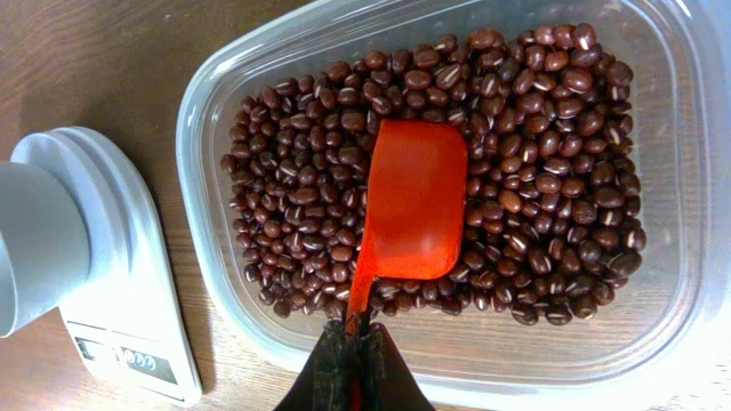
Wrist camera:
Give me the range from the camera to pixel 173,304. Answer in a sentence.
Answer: From the lens, pixel 173,304 is about 27.2 cm away.
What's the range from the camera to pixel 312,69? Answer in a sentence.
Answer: Pixel 312,69 lies at roughly 12.6 cm from the camera.
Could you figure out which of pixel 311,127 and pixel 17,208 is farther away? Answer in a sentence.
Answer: As for pixel 311,127 and pixel 17,208, the farther away is pixel 17,208.
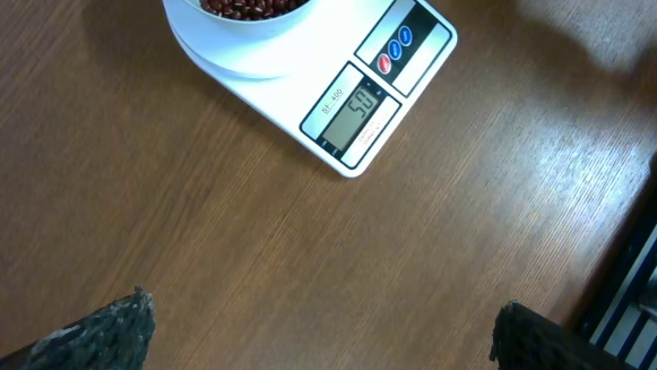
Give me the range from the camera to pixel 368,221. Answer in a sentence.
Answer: From the lens, pixel 368,221 is about 30.6 cm away.
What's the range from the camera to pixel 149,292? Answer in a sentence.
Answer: Pixel 149,292 lies at roughly 29.3 cm from the camera.
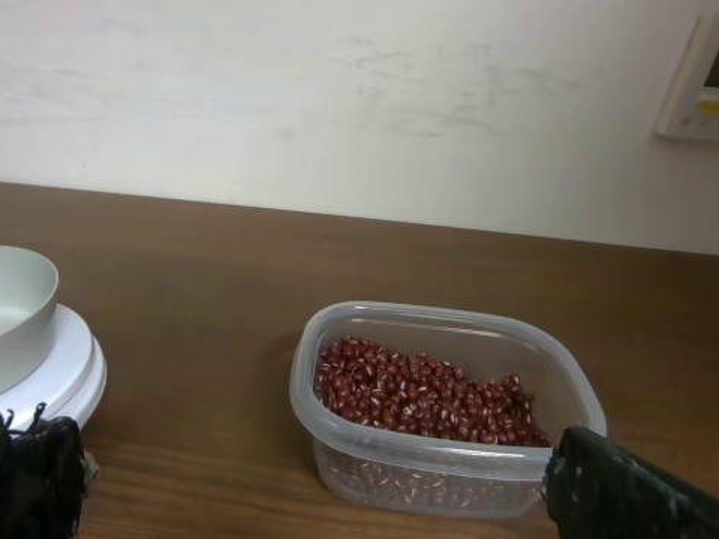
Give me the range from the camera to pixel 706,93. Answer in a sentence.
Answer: From the lens, pixel 706,93 is about 53.9 cm away.
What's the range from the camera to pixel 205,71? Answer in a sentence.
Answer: Pixel 205,71 lies at roughly 54.4 cm from the camera.
